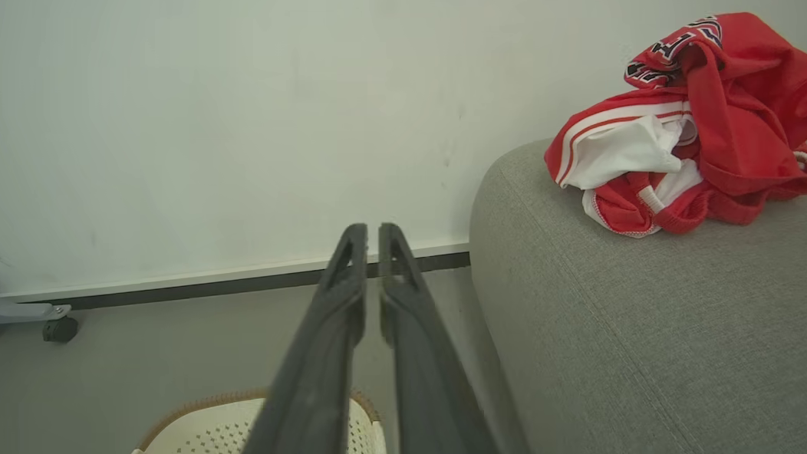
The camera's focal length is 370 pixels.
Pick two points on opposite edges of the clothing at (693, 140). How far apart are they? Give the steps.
Real size: about 16.7 cm
Endpoints: (649, 47), (733, 224)
Size in pixels = sqrt((733 - 649)^2 + (224 - 47)^2) = 196 px
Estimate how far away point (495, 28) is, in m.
0.57
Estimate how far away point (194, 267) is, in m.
0.81
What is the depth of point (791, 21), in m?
0.55
